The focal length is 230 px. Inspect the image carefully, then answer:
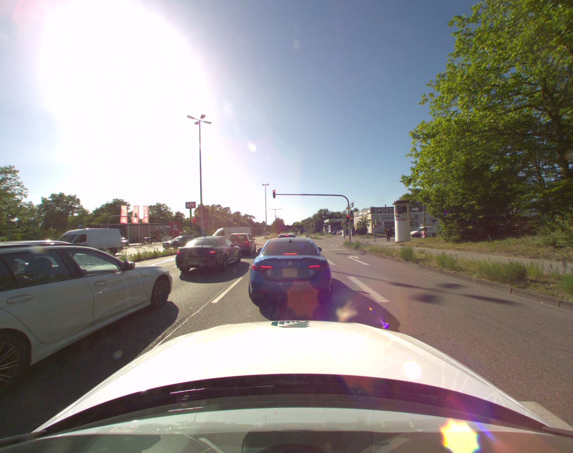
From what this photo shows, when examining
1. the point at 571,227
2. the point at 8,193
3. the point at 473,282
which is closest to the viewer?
the point at 473,282

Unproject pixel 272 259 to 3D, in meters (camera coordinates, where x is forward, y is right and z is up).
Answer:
(4.71, -0.29, -0.66)

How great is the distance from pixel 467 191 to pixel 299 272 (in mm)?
13098

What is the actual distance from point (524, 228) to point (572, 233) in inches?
174

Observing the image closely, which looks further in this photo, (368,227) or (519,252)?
(368,227)

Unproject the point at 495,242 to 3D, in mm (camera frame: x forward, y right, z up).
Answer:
(12452, 11188, -837)

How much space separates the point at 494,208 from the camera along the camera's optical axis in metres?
14.1

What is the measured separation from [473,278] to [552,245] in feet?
20.7

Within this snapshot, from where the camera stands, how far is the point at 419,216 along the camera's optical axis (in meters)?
54.9

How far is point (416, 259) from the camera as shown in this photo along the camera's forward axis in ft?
34.2

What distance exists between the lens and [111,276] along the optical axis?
3620 mm

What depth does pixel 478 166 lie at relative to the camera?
512 inches

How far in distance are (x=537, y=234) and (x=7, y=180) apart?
37692 millimetres

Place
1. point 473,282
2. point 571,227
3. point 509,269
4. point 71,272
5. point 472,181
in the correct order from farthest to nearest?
1. point 472,181
2. point 571,227
3. point 473,282
4. point 509,269
5. point 71,272

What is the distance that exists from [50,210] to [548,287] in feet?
346

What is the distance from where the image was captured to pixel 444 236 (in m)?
16.3

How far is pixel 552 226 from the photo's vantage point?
9.68 m

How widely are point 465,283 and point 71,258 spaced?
896cm

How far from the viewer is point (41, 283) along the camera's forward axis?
2651 mm

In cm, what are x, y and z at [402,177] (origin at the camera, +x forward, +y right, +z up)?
(2538, 1252, 523)

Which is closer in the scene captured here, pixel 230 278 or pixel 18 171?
pixel 230 278

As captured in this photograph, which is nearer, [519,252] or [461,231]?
[519,252]

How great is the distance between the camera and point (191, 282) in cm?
732
